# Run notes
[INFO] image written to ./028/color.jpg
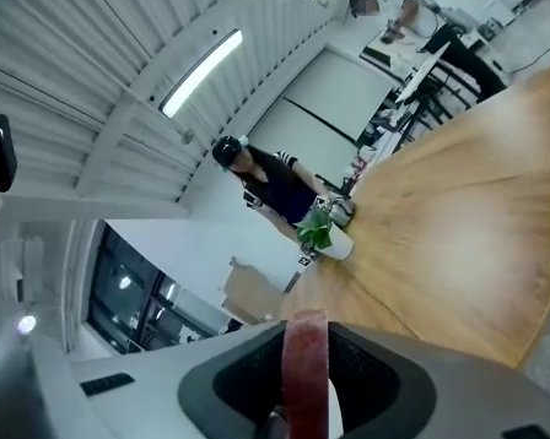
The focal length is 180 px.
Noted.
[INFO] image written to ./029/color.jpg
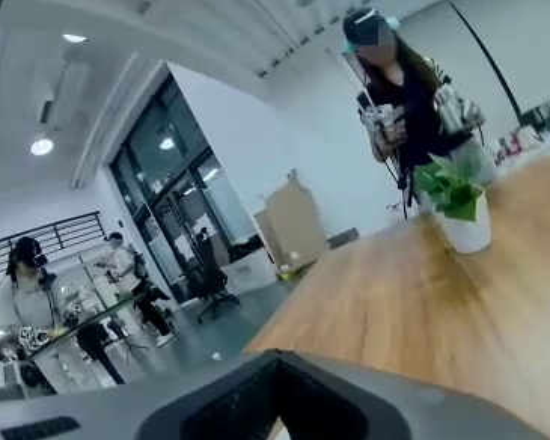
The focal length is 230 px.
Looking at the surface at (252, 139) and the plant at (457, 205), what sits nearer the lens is the plant at (457, 205).
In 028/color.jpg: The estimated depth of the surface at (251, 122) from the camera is 3.27 metres.
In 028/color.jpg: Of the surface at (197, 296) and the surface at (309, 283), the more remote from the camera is the surface at (197, 296).
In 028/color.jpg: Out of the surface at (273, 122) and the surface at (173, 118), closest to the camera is the surface at (173, 118).
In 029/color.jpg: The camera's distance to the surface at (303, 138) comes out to 3.10 metres.
